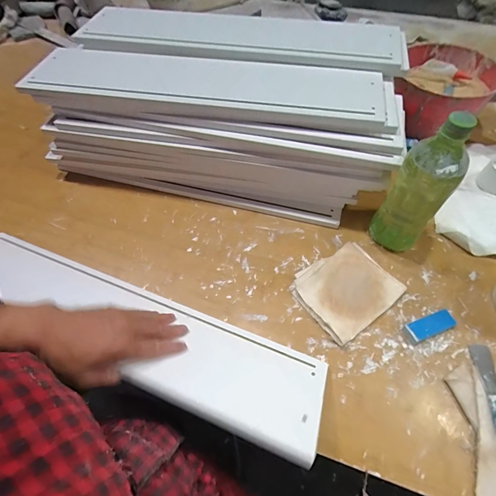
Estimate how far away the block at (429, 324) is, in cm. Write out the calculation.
Opposite edges: (406, 335), (451, 316)
Real span: about 6.8 cm
Span in pixels = sqrt((451 - 406)^2 + (335 - 316)^2) = 49 px
Focal length: about 300 px
Distance from the camera = focal length * real span / span in pixels = 300 * 6.8 / 49 = 41.6 cm
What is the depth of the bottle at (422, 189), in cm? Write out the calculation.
Opposite edges: (473, 115), (375, 243)
Real span: about 22.7 cm
Span in pixels = sqrt((473 - 375)^2 + (243 - 115)^2) = 161 px
Distance from the camera = focal length * real span / span in pixels = 300 * 22.7 / 161 = 42.3 cm
